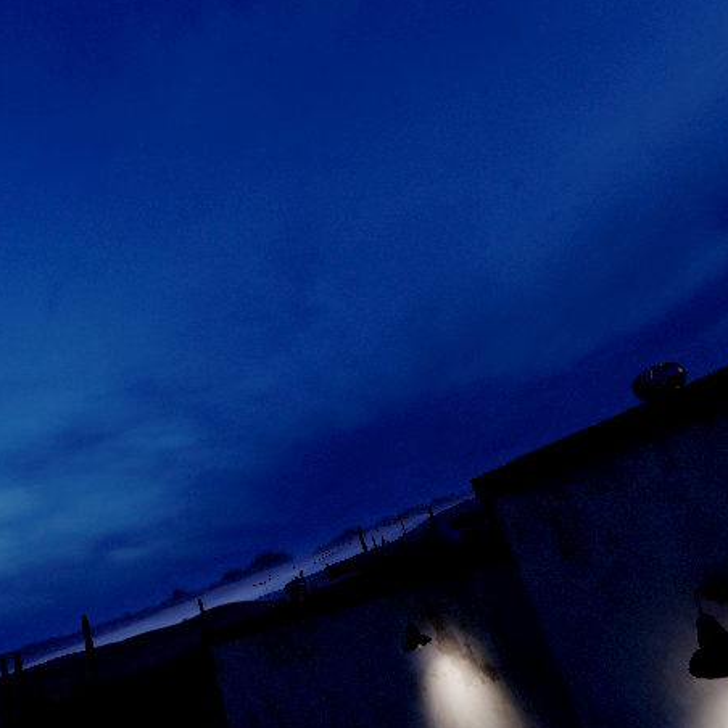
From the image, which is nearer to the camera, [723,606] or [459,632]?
[723,606]

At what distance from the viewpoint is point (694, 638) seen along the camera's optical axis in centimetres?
358

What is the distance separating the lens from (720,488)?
3477 millimetres

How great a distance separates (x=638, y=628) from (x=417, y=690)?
5124mm

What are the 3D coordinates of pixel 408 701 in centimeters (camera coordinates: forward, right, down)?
(792, 74, 549)

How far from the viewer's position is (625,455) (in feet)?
13.0

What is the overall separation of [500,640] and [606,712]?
8.95 ft

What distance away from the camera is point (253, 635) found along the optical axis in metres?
11.4

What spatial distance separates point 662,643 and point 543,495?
4.79 ft

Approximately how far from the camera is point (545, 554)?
177 inches

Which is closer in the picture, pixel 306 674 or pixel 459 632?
pixel 459 632

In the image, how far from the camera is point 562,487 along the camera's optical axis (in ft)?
14.3

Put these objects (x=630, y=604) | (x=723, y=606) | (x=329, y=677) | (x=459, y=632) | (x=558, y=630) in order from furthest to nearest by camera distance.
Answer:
1. (x=329, y=677)
2. (x=459, y=632)
3. (x=558, y=630)
4. (x=630, y=604)
5. (x=723, y=606)

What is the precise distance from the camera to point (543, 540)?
4503mm

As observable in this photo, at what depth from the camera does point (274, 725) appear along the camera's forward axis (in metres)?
10.8

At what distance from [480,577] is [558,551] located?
2820 millimetres

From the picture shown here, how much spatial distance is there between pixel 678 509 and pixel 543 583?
56.9 inches

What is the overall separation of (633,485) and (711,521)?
23.0 inches

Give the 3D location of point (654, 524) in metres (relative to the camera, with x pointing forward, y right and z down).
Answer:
(3.80, 2.31, 1.28)

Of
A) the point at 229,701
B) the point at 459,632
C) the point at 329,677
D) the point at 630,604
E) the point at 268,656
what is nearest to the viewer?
the point at 630,604

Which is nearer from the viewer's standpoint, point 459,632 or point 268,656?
point 459,632

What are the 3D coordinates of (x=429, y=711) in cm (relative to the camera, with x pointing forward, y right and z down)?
(760, 104, 544)

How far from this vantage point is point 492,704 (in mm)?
6757
